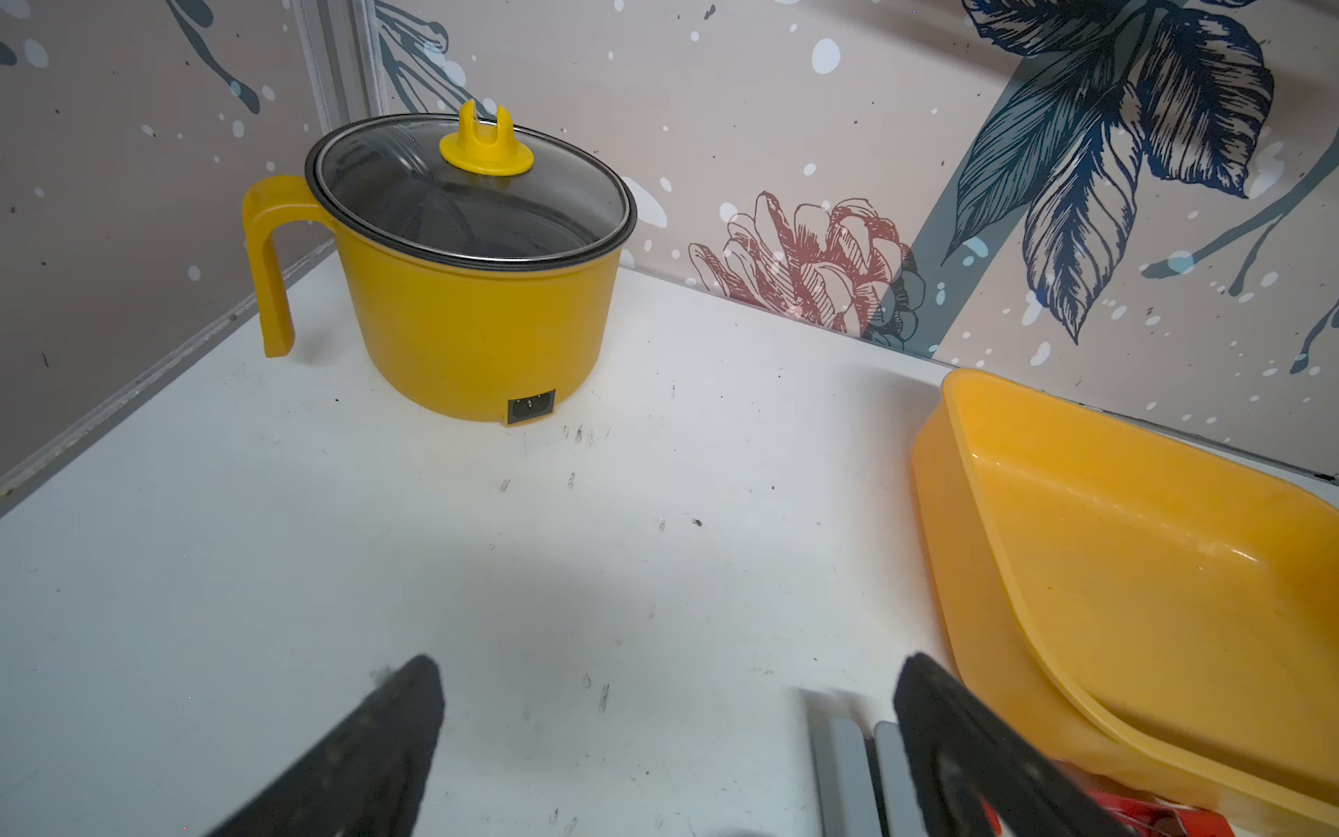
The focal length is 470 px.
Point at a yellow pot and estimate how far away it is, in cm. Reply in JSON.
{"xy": [476, 245], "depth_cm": 22.4}
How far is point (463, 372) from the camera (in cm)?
27.0
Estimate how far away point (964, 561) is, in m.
0.286
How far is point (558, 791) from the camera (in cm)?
19.6
